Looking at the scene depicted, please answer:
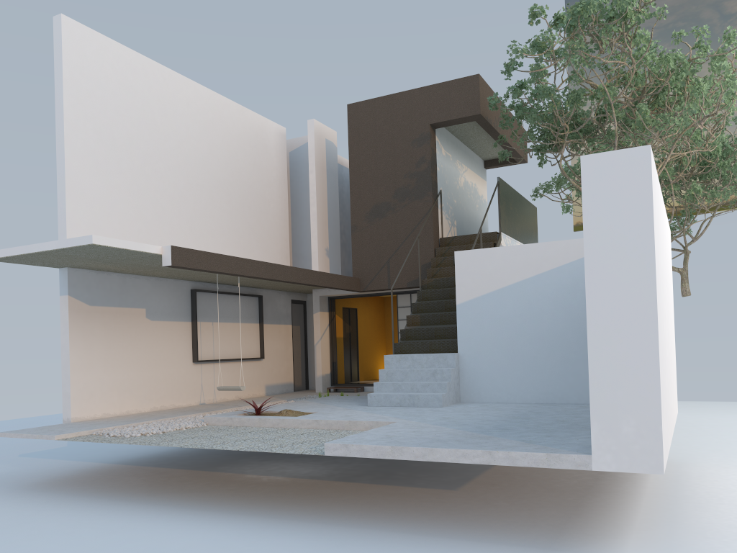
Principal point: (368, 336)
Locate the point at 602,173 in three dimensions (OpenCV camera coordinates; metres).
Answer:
(1.73, -1.21, 4.70)

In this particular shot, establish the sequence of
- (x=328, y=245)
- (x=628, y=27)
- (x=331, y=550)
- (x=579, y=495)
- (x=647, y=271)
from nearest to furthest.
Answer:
(x=647, y=271)
(x=331, y=550)
(x=579, y=495)
(x=628, y=27)
(x=328, y=245)

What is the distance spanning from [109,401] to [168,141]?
4.50 metres

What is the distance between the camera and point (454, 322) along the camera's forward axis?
10186 mm

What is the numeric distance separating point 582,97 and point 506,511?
20.7ft

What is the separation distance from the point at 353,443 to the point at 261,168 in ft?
29.2

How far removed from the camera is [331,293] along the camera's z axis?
13267 millimetres

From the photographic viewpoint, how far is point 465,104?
1161 centimetres

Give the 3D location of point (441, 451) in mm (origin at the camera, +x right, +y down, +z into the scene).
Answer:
(607, 957, 5282)

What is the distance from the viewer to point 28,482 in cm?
830

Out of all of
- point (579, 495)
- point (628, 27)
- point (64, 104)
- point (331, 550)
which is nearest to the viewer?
point (331, 550)

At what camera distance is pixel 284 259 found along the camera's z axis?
13.8 metres

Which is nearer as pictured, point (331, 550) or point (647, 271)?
point (647, 271)

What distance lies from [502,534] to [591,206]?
276 centimetres

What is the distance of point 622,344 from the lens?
464 centimetres

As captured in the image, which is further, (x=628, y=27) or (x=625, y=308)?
(x=628, y=27)

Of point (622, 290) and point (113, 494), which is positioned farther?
point (113, 494)

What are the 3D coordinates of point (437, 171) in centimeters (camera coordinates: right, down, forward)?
(134, -319, 1224)

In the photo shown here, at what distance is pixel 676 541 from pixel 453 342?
16.4 ft

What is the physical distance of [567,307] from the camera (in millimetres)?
8722

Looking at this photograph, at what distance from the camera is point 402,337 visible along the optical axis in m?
10.3

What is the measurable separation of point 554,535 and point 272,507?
282cm

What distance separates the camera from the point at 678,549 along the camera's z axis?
483cm
